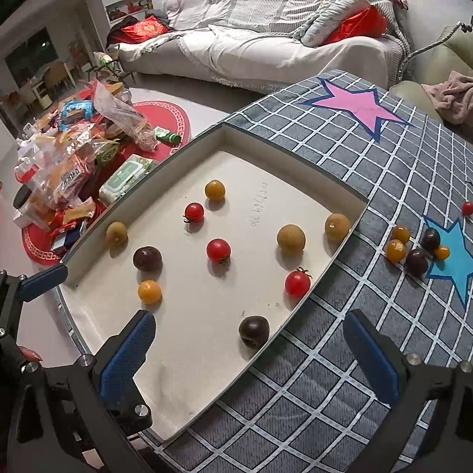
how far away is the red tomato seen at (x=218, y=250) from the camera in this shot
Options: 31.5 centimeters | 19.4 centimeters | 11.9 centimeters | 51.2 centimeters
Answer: 19.4 centimeters
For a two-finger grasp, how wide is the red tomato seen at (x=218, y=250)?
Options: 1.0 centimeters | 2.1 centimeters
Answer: 2.1 centimeters
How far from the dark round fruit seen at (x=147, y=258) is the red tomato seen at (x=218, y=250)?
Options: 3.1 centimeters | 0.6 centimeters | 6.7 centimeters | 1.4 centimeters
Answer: 6.7 centimeters
